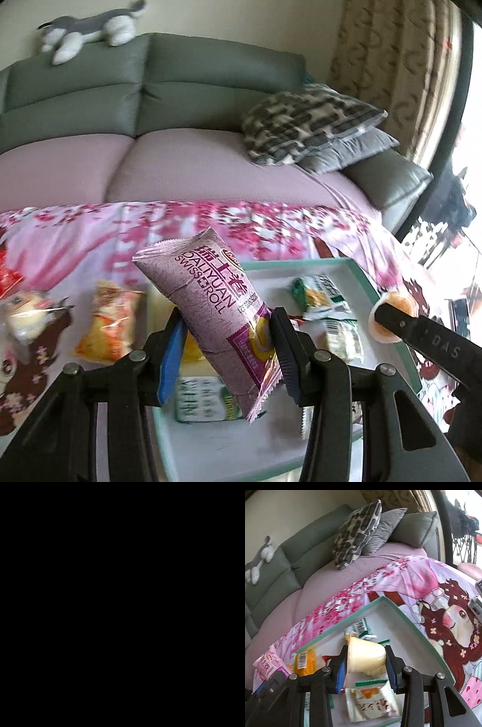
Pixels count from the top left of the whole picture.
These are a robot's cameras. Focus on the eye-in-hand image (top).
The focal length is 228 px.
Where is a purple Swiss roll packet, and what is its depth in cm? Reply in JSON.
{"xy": [217, 310], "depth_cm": 9.8}
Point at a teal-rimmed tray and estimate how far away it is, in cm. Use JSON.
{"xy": [363, 276], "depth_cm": 29.6}
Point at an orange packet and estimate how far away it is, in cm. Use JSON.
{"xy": [109, 326], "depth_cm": 17.8}
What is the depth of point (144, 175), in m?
0.47
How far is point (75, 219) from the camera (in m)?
0.31
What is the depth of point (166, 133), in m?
0.73
